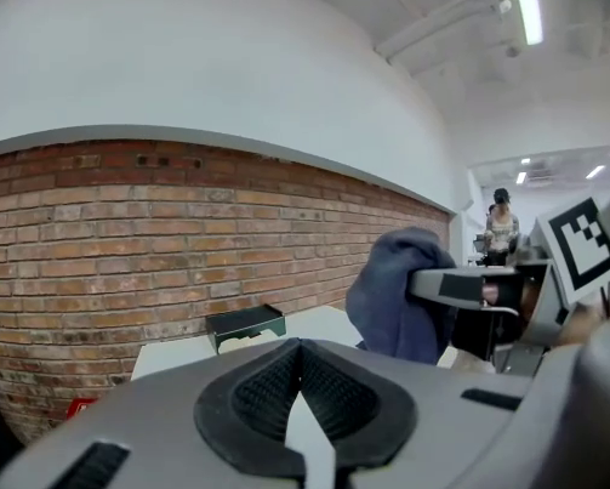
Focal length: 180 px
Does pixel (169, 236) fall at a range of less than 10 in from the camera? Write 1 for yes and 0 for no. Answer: 0
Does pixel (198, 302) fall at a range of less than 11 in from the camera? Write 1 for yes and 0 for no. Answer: 0
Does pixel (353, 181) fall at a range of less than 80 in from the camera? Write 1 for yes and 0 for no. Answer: 1
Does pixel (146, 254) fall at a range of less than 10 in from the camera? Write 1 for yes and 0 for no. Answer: 0
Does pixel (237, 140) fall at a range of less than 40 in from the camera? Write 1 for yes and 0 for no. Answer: 1
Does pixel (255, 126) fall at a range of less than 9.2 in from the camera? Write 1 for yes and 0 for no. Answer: 0
